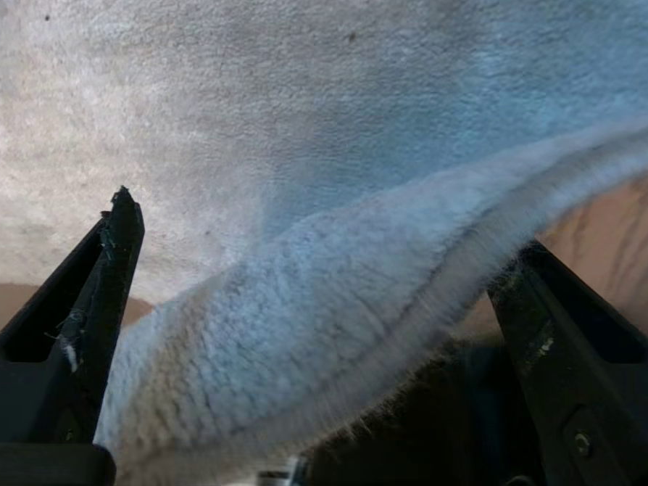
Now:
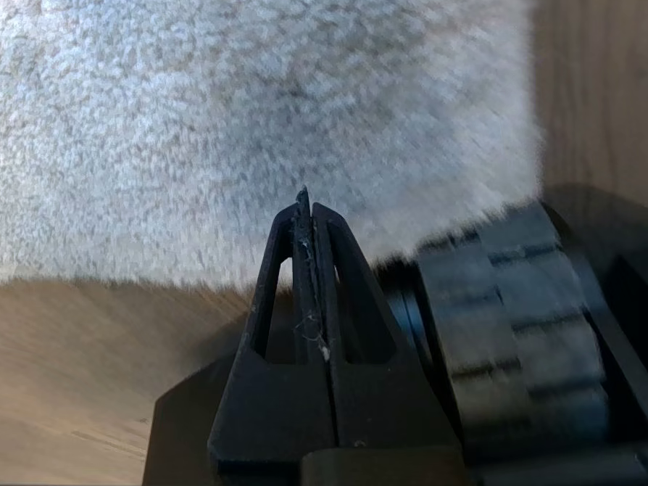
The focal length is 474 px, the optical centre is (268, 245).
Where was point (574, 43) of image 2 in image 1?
out of view
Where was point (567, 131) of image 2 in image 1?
[645, 318]
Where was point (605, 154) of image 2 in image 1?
out of view
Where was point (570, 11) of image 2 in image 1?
out of view
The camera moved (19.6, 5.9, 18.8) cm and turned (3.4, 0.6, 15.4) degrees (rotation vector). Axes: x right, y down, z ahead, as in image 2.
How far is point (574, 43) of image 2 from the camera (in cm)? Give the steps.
In image 1: out of view, so can't triangulate
Estimated depth: about 20.9 cm
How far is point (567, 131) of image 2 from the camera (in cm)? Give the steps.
In image 1: (645, 318)
Lens distortion: small
With the camera's turn undone = (645, 318) rotated by (-3.4, -0.6, -15.4) degrees = (648, 244)
Parallax in y = 244 - 131 = 113 px
Pixels from centre = 244 - 245 = -1 px
Depth = (focal length * move down - pixels from centre * move ahead) / parallax = (474 * 5.9 - (-1) * 18.8) / 113 = (2796.6 - (-18.8)) / 113 = 2815.4 / 113 = 24.9 cm
